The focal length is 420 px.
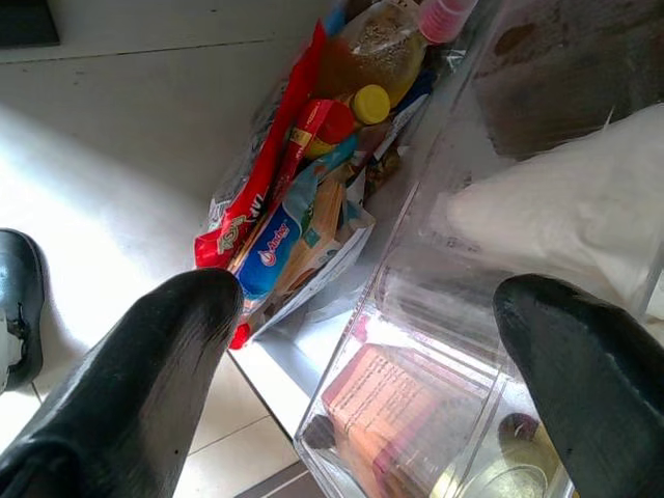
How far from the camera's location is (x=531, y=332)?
0.09 metres

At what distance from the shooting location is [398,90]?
1.366 feet

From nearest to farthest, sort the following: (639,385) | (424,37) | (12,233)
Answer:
(639,385) < (424,37) < (12,233)

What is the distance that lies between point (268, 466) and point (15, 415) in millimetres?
373

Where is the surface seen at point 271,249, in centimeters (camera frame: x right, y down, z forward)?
(-5.7, 0.5, 38.9)

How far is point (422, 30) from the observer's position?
1.235ft

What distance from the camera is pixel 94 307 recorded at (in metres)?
0.57

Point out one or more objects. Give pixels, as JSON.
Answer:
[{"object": "pink-capped bottle", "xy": [442, 16]}, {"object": "clear fridge drawer", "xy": [414, 312]}]

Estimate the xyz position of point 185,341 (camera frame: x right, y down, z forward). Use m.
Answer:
(-0.025, 0.016, 0.070)

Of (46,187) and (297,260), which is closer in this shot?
(297,260)

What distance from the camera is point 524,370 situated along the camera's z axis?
0.09 m

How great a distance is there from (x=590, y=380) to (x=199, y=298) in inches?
2.79

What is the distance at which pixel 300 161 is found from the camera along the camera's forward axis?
0.39 metres

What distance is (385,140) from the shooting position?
1.475ft

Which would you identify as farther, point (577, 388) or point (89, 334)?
point (89, 334)

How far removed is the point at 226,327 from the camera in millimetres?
95

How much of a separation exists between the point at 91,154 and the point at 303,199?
0.34 meters
